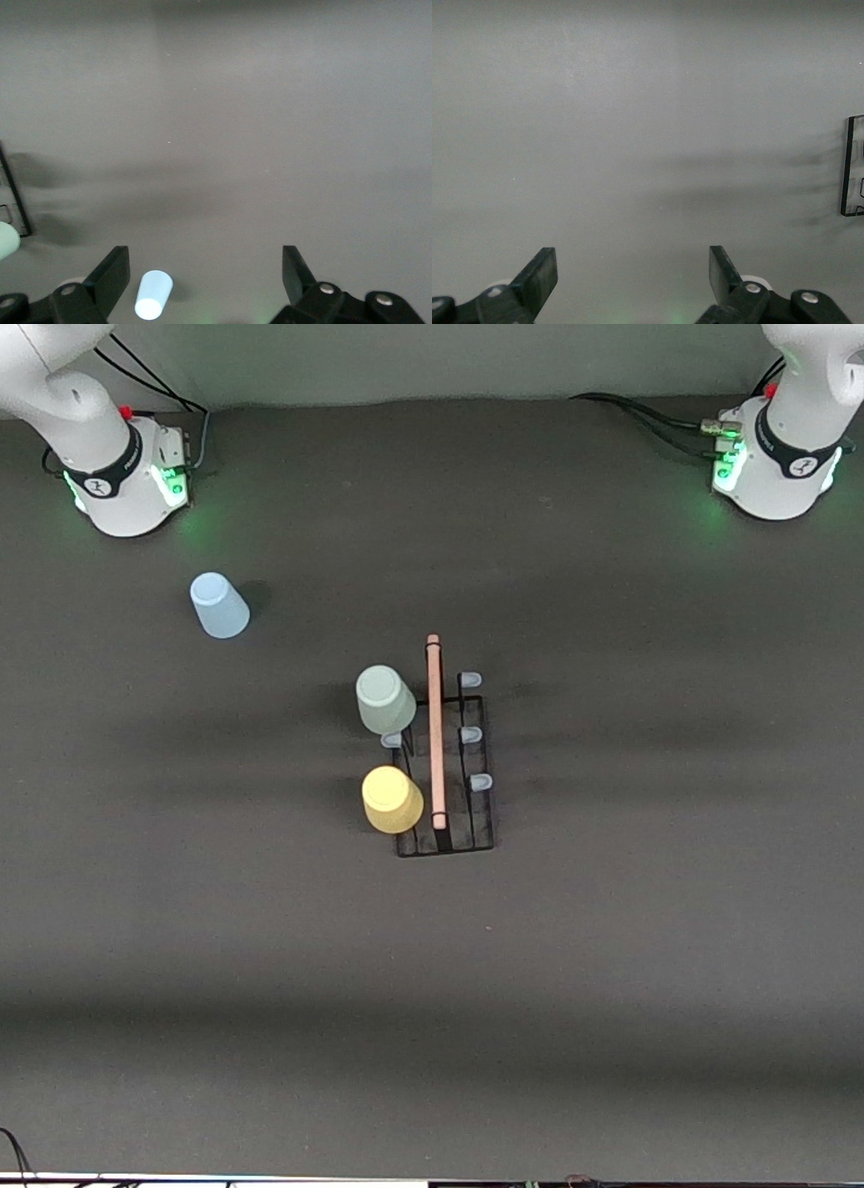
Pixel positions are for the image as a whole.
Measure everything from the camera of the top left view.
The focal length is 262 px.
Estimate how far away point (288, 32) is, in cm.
49.3
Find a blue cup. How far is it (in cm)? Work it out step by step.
Position in the image: (154, 295)
Opposite edges: (138, 290), (167, 300)
Size in pixels = sqrt((167 - 138)^2 + (300 - 290)^2) = 31 px
Actual size: about 7.0 cm
Distance from the camera = focal length * actual size / size in pixels = 262 * 7.0 / 31 = 59.2 cm
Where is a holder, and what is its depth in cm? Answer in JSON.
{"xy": [17, 196], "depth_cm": 57.4}
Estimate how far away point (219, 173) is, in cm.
56.7
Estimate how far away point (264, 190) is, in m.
0.579
